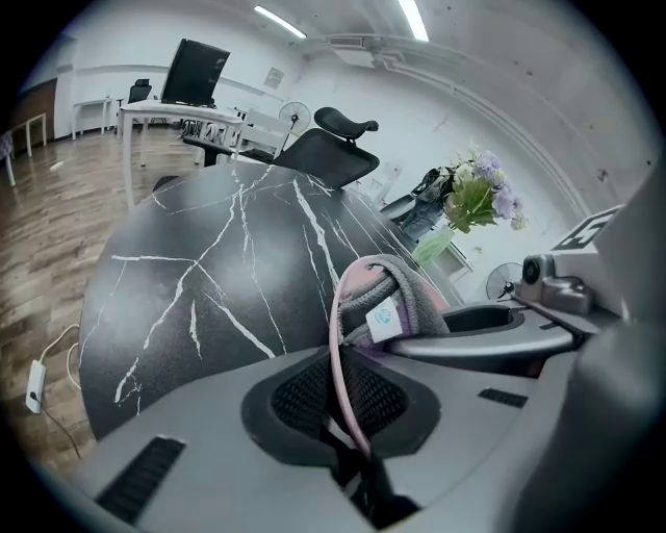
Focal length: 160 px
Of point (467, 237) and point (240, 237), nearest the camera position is point (240, 237).
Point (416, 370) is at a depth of 6 cm.
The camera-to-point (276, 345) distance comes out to 10 cm.
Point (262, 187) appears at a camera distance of 24 cm.
